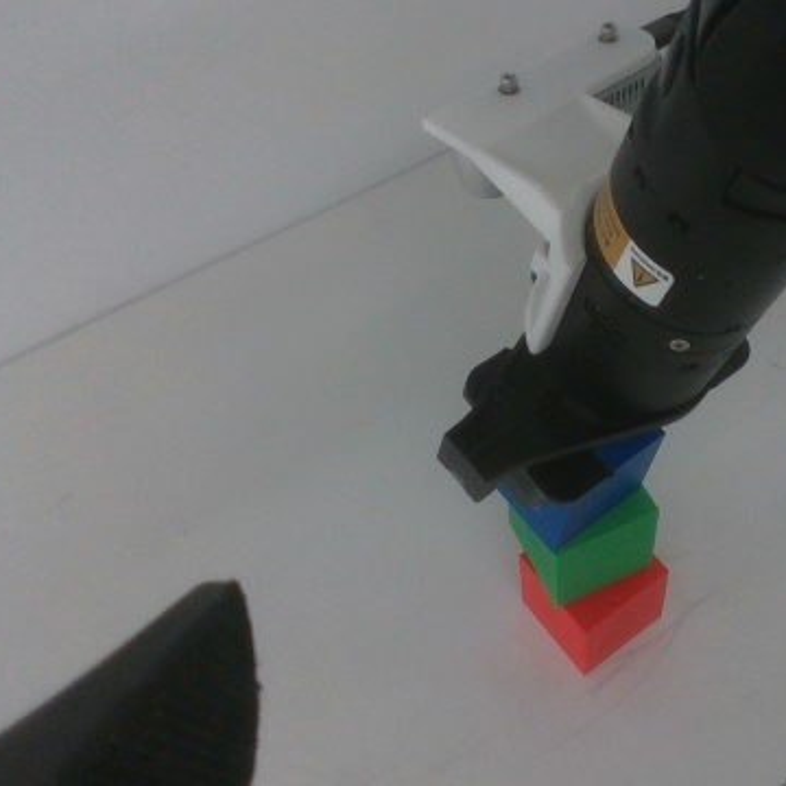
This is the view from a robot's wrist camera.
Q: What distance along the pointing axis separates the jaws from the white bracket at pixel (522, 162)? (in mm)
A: 187mm forward.
